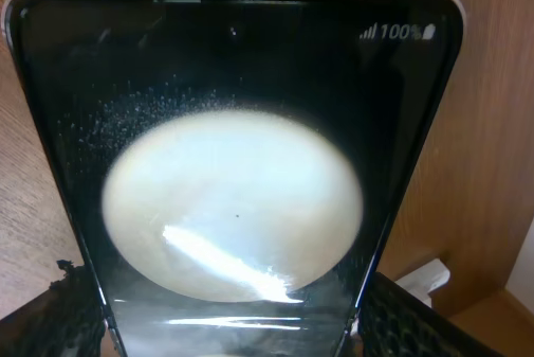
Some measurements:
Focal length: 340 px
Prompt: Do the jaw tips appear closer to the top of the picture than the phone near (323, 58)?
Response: No.

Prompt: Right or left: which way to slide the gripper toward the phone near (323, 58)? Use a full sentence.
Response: The lateral correction needed for the phone near (323, 58) is to the right.

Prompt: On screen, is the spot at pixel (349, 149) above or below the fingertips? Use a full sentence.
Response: In the 2D image, the spot at pixel (349, 149) is above the fingertips.

